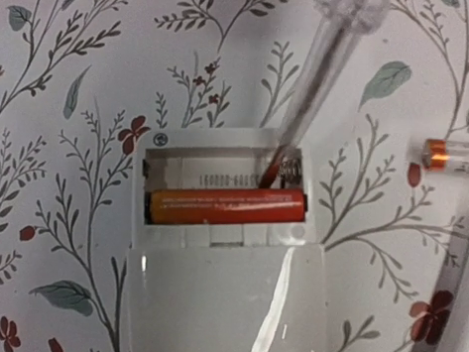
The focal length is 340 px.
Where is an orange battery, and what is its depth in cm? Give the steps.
Position in the image: (171, 206)
Opposite edges: (147, 207), (304, 207)
Span in the image = 304 - 147 = 157 px
Real span ≈ 4.4 cm
Distance = focal length * real span / span in the image = 340 * 4.4 / 157 = 9.5 cm
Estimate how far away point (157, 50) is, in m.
0.124
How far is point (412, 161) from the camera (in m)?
0.102
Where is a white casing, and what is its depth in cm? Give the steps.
Position in the image: (228, 301)
Opposite edges: (129, 289), (324, 289)
Span in the image = 324 - 129 = 195 px
Real span ≈ 5.3 cm
Distance = focal length * real span / span in the image = 340 * 5.3 / 195 = 9.2 cm
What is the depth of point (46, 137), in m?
0.129
